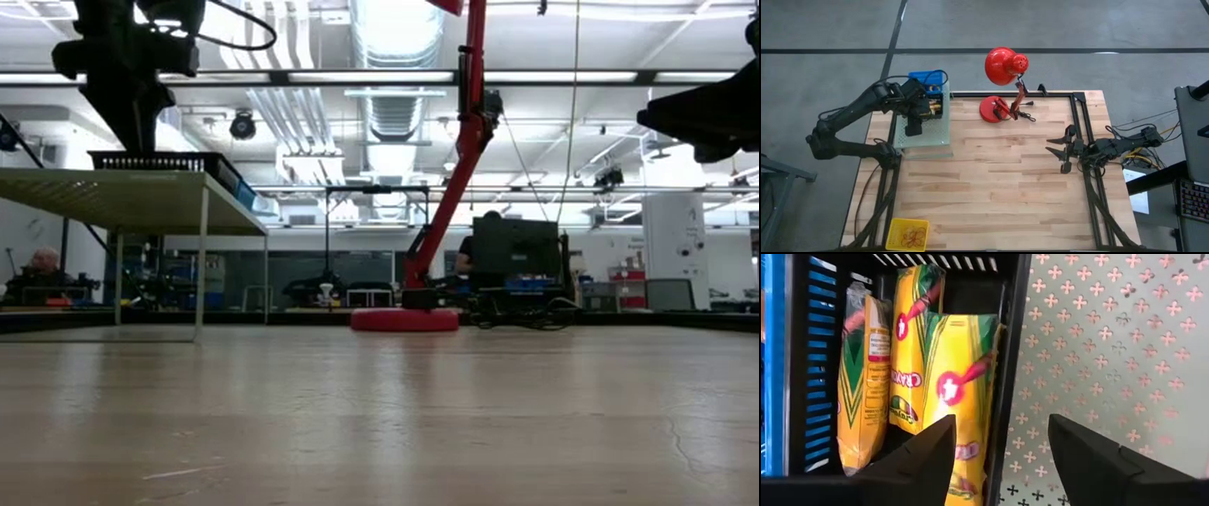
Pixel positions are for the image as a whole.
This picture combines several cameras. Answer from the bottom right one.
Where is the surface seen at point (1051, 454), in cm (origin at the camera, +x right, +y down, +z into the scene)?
(4.1, 4.6, 15.5)

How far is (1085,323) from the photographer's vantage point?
0.471 ft

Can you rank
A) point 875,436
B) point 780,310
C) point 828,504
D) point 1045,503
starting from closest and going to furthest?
point 828,504 → point 780,310 → point 875,436 → point 1045,503

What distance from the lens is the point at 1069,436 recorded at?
87mm

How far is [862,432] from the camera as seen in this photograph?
131mm

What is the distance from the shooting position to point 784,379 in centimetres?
11.3

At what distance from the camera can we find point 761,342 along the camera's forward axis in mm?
145

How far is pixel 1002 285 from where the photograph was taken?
5.81 inches

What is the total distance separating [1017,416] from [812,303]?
12.7 centimetres

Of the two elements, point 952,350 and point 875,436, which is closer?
point 952,350

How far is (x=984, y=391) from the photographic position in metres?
0.115

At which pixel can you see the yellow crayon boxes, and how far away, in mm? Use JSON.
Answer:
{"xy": [952, 392], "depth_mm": 113}

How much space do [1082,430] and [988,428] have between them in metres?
0.044

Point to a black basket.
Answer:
(1010, 331)

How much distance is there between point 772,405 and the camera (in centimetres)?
11.2

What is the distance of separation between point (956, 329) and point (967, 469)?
0.064 m

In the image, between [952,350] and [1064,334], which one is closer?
[952,350]

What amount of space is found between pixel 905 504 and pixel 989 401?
69 millimetres

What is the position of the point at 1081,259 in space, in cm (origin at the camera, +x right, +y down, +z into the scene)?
(5.4, -6.8, 14.1)
